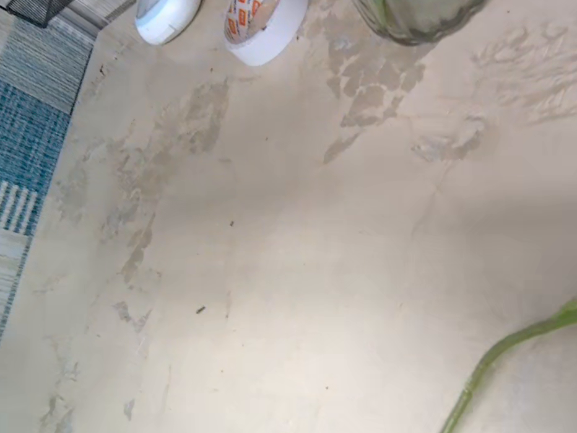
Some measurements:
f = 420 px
Prompt: What's the depth to the spot at (260, 351)? Give it in meters.
Response: roughly 0.299 metres

Prompt: distance from camera to the spot at (90, 28)? Give it in meters.
Response: roughly 0.832 metres

Prompt: Camera distance of the spot at (501, 224)? Give it in meters.
Response: roughly 0.206 metres

Prompt: how far away is the spot at (573, 138) from the camera in this shot
Give it in meters.
Response: roughly 0.194 metres

Prompt: What depth would a depth sensor at the camera report for the spot at (387, 339)? Give it in meters.
Response: roughly 0.231 metres

